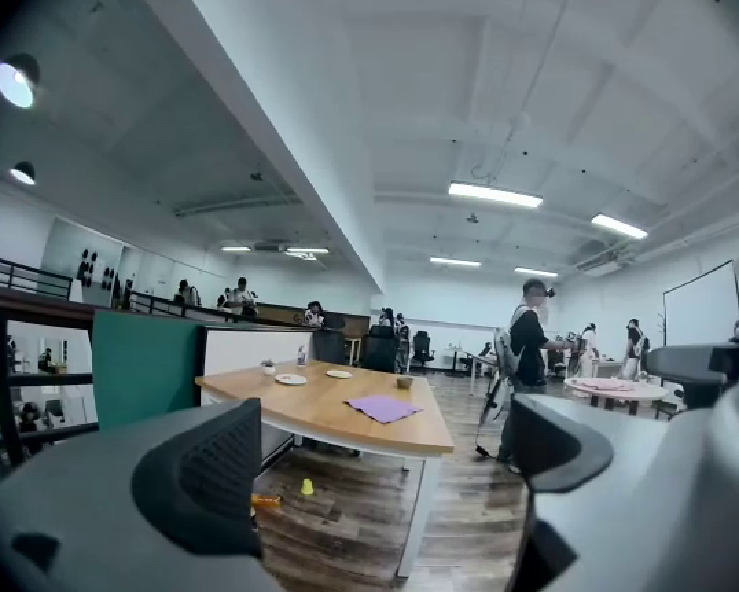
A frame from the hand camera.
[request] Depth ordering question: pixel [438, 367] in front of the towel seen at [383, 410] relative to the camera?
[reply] no
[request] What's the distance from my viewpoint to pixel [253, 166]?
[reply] 300cm, roughly.
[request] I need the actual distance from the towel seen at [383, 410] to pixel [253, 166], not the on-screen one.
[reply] Looks like 402cm.
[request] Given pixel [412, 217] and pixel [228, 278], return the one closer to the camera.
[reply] Going with pixel [412, 217].
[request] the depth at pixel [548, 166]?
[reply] Approximately 208cm.
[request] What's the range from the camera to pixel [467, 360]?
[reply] Pixel [467, 360] sits about 499cm away.
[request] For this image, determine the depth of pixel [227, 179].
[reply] The depth is 332cm.
